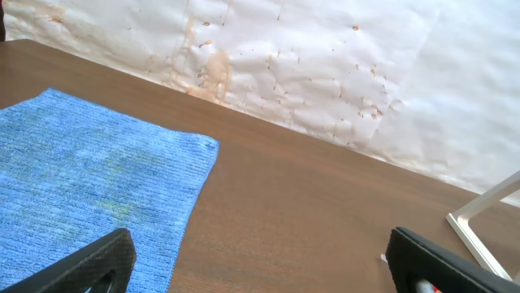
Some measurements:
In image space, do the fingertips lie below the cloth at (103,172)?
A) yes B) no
A
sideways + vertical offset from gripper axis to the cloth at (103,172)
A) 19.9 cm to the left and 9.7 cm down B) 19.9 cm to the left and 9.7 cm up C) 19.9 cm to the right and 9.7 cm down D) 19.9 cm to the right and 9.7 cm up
A
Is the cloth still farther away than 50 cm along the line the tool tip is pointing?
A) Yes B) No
B
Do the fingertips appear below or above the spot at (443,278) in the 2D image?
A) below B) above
B
